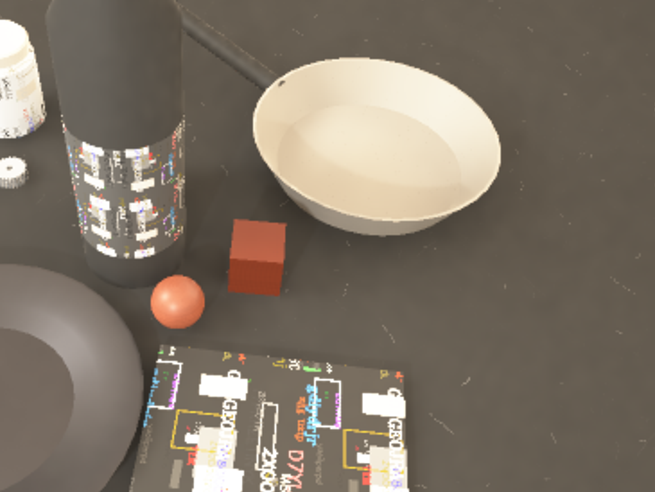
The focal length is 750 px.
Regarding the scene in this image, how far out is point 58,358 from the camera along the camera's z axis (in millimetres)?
564

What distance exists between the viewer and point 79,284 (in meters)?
0.592

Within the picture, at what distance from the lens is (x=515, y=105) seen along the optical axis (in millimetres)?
863

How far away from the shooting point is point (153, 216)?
56.7cm

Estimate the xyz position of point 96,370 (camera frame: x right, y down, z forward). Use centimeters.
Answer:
(-17.5, 9.5, 55.5)

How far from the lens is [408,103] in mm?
817

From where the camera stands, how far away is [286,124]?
2.551 feet

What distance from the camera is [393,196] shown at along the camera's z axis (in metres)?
0.733

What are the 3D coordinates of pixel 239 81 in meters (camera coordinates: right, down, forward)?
(-0.098, -0.183, 0.830)

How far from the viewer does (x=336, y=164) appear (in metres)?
0.753

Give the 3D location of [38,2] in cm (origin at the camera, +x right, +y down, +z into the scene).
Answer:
(-35.2, -29.7, 88.6)

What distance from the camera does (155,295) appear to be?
58.0 centimetres

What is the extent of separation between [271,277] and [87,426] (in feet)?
0.619
